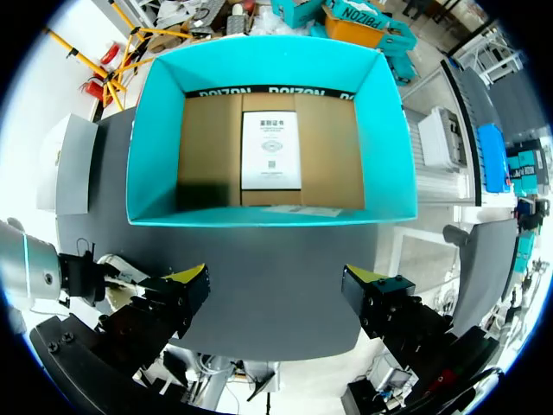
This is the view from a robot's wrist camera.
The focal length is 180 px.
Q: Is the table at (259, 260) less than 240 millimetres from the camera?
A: No
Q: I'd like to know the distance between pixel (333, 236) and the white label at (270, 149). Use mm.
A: 214
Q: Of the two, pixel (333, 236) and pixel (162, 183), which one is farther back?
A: pixel (333, 236)
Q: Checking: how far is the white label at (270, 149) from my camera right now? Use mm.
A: 346
